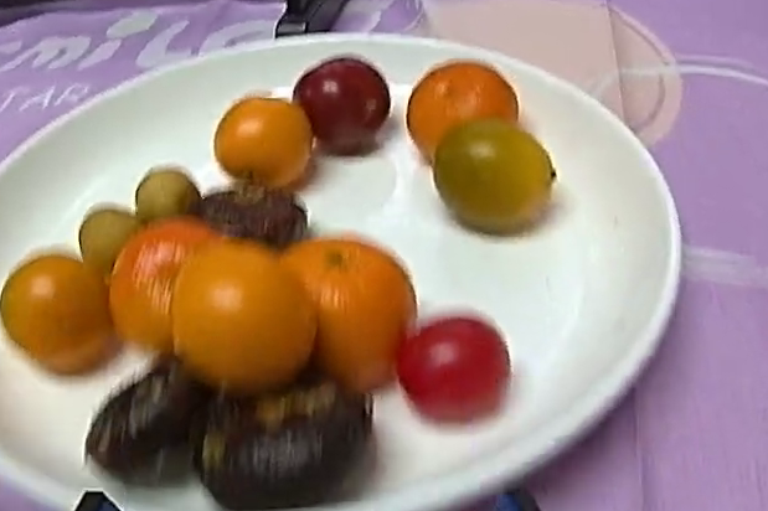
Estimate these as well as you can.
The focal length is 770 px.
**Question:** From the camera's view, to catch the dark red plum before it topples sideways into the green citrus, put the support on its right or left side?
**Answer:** Right

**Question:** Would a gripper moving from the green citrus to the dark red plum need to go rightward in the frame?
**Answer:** No

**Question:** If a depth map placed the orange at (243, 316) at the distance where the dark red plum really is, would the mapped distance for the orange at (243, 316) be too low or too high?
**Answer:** Too high

